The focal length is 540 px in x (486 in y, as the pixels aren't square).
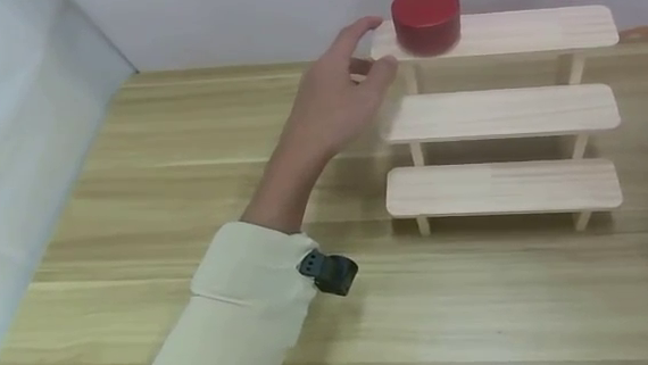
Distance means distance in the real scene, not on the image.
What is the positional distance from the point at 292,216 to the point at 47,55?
38.9 cm

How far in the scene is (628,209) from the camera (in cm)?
46.6

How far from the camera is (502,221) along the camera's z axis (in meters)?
0.494

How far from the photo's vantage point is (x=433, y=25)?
40.1 centimetres

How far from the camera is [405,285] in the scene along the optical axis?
0.488 metres

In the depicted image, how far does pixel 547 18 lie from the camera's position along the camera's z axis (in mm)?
414

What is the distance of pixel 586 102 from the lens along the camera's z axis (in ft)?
1.363

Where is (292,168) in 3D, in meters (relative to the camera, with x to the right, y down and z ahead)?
(-0.021, -0.011, 0.381)

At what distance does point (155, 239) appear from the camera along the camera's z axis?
0.588 meters

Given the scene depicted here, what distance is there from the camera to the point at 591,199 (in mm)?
430

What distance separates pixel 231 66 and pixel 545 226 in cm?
42.1

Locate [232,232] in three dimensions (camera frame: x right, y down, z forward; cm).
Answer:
(-5.9, 3.6, 37.9)

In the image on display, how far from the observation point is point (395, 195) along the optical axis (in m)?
0.475

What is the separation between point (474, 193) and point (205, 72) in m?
0.386

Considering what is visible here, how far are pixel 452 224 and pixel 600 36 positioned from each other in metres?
0.227

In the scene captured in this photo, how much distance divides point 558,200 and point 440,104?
0.438 ft

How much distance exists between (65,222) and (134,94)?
18.1 cm

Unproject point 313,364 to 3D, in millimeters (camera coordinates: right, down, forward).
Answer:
(-7, 166, 476)
